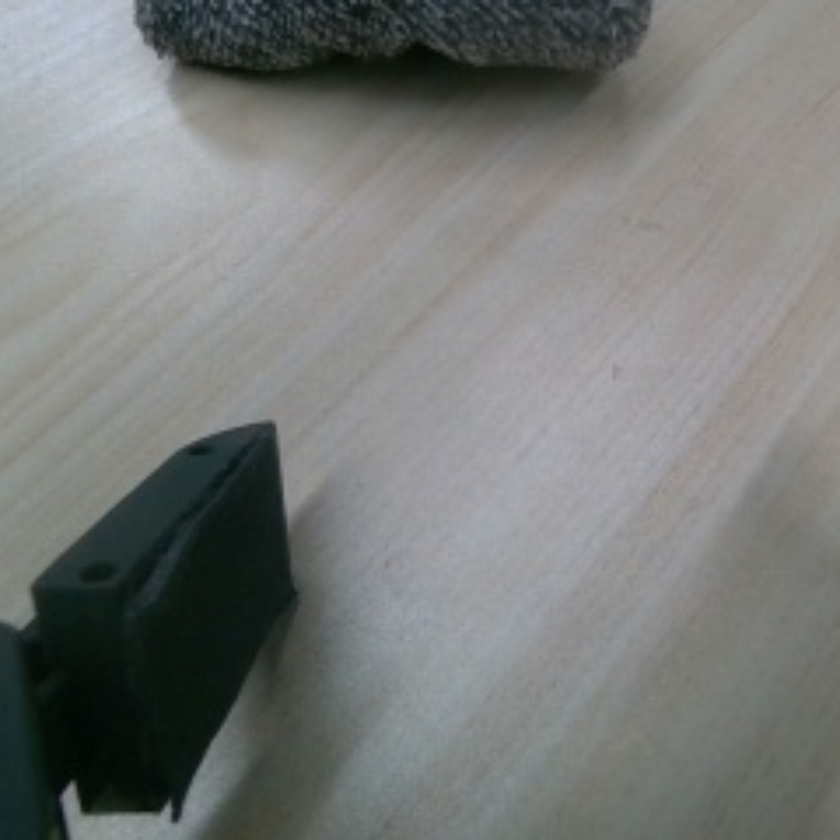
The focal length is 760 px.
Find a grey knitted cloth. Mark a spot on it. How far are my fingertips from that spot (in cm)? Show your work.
Where the fingertips would meet: at (562, 471), depth ≈ 11.4 cm
Grey knitted cloth: at (232, 33), depth ≈ 14.0 cm
Ahead = object depth - fingertip depth = 14.0 - 11.4 = 2.6 cm
Right of the fingertips ≈ -5.9 cm
Down from the fingertips ≈ -7.9 cm
Straight-line distance = √(ahead² + right² + down²) = √(2.6² + (-5.9)² + (-7.9)²) = 10.2 cm
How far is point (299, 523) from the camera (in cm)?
10.9
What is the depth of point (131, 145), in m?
0.145
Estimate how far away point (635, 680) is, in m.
0.099
